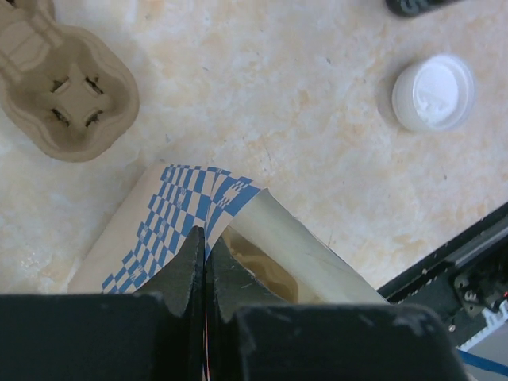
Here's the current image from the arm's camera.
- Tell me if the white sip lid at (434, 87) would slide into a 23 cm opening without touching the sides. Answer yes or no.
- yes
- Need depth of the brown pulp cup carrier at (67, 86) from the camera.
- 33.5 cm
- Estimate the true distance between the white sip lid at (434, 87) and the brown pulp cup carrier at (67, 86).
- 42.8 cm
